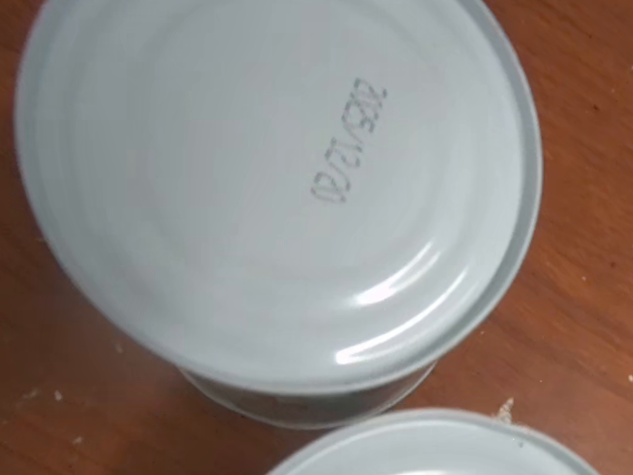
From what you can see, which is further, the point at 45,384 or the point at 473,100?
the point at 45,384

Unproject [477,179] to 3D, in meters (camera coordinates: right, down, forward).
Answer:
(0.026, -0.009, 0.101)

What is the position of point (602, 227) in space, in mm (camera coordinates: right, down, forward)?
(80, -4, 164)

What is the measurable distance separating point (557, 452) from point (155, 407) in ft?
0.32

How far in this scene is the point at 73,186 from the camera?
3.86 inches

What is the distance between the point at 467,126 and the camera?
10.4 cm

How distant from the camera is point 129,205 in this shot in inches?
3.85

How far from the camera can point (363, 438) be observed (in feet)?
0.28

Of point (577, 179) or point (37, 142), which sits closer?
point (37, 142)

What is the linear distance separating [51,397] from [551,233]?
0.12 metres

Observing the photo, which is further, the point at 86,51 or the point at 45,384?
the point at 45,384

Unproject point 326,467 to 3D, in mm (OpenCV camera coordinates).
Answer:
(1, 29, 83)

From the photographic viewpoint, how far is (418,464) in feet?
0.27

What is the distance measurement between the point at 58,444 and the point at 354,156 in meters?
0.09

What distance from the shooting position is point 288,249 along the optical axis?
9.7cm

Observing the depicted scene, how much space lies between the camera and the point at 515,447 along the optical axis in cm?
8.4

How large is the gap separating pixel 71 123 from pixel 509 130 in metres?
0.06

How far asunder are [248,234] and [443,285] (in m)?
0.03

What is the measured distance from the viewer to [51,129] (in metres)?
0.10

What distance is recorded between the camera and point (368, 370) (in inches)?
3.59

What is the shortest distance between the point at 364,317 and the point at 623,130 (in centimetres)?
12.4
